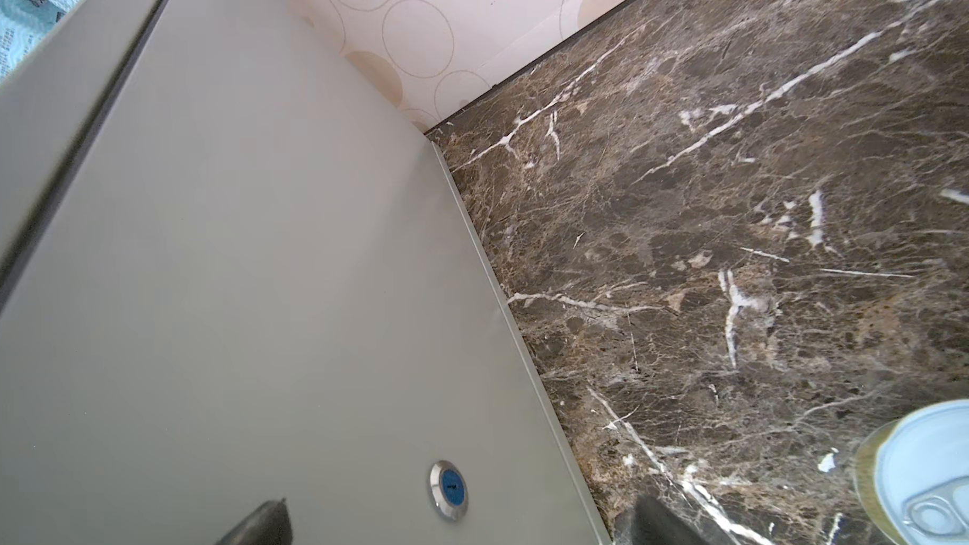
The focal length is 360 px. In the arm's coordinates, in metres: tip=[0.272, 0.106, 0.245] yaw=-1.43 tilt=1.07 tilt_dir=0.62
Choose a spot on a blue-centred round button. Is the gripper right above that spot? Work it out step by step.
Blue-centred round button: at (451, 480)
Spot straight below the gripper: (663, 497)
Gap right in the image ≈ -0.054 m
Gap up in the image ≈ 0.010 m
Image right, in the arm's axes = (cos(yaw), sin(yaw)) = (cos(-1.43), sin(-1.43)) = (0.140, -0.990)
Image up, in the arm's axes = (-sin(yaw), cos(yaw)) = (0.990, 0.140)
Move = gap right × image right + gap up × image up = -0.054 × (0.140, -0.990) + 0.010 × (0.990, 0.140) = (0.002, 0.055) m
New position = tip + move = (0.272, 0.106) + (0.002, 0.055) = (0.274, 0.161) m
Distance to move = √(0.002² + 0.055²) = 0.055 m
Lined up (within 0.02 m)? 0.055 ≥ 0.02, so no
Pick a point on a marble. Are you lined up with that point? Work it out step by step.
Marble: at (712, 177)
Spot straight below the gripper: (663, 497)
Gap right in the image ≈ 0.090 m
Gap up in the image ≈ 0.227 m
Image right, in the arm's axes = (cos(yaw), sin(yaw)) = (cos(-1.43), sin(-1.43)) = (0.140, -0.990)
Image up, in the arm's axes = (-sin(yaw), cos(yaw)) = (0.990, 0.140)
Move = gap right × image right + gap up × image up = 0.090 × (0.140, -0.990) + 0.227 × (0.990, 0.140) = (0.237, -0.057) m
New position = tip + move = (0.272, 0.106) + (0.237, -0.057) = (0.509, 0.049) m
Distance to move = √(0.237² + (-0.057)²) = 0.244 m
Lined up (within 0.02 m)? 0.244 ≥ 0.02, so no
